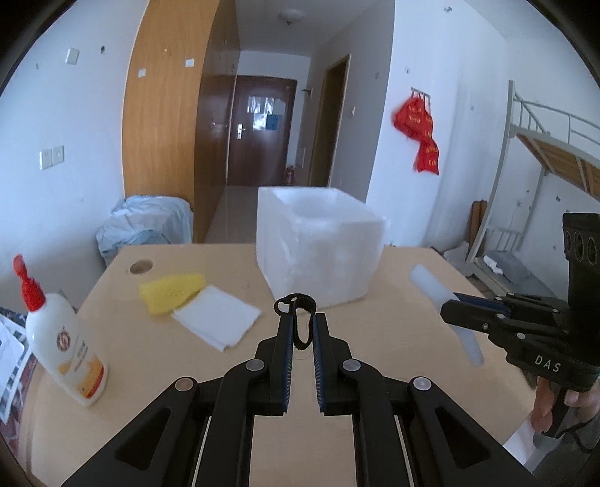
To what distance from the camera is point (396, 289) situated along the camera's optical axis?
461mm

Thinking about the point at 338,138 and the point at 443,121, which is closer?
the point at 443,121

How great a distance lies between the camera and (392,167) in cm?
153.4

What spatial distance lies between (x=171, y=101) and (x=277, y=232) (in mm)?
1495

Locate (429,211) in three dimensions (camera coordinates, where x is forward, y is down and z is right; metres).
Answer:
(1.806, -0.447, 1.146)

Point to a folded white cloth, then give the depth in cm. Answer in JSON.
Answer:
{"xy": [216, 322], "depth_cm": 32.0}

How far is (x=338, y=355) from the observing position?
0.09m

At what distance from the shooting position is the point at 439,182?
1675 mm

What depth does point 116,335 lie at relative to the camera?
256mm

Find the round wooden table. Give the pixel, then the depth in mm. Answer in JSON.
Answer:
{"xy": [394, 322], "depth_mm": 374}

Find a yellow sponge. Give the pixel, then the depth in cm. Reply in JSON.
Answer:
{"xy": [171, 287], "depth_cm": 32.2}

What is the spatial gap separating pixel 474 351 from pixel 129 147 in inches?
74.24

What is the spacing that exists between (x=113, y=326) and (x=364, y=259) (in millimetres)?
426

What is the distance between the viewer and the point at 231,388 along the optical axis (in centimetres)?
6.5

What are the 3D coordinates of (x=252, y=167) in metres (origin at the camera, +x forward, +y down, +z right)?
(3.682, -1.614, -0.838)

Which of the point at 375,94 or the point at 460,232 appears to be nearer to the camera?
the point at 375,94

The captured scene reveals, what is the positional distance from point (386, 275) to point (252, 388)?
485 millimetres

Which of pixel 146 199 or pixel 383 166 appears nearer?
pixel 146 199

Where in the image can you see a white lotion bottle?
(62, 345)

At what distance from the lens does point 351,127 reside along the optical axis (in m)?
1.78

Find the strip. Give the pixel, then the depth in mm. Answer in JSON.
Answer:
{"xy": [431, 287], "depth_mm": 151}

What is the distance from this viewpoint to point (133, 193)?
1318 millimetres

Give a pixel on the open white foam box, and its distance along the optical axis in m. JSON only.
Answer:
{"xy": [323, 255], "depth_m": 0.321}
